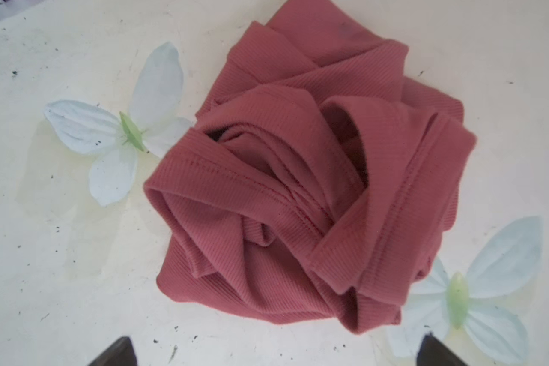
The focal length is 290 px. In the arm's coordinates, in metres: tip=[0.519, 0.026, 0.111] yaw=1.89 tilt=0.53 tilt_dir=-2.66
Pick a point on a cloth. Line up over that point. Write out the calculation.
Cloth: at (308, 182)
Spot straight below the gripper: (282, 296)
Offset right in the image: about 0.014 m
Offset up in the image: about 0.054 m
Image right, in the arm's axes = (cos(yaw), sin(yaw)) = (cos(1.89), sin(1.89)) = (-0.314, 0.949)
Image up, in the arm's axes = (-sin(yaw), cos(yaw)) = (-0.949, -0.314)
Move = offset right * image right + offset up * image up = 0.014 * (-0.314, 0.949) + 0.054 * (-0.949, -0.314) = (-0.056, -0.004) m
New position = tip + move = (0.519, 0.026) + (-0.056, -0.004) = (0.463, 0.022) m
Distance to move = sqrt((-0.056)^2 + (-0.004)^2) = 0.056 m
Lined up already (within 0.02 m)? 0.056 >= 0.02, so no
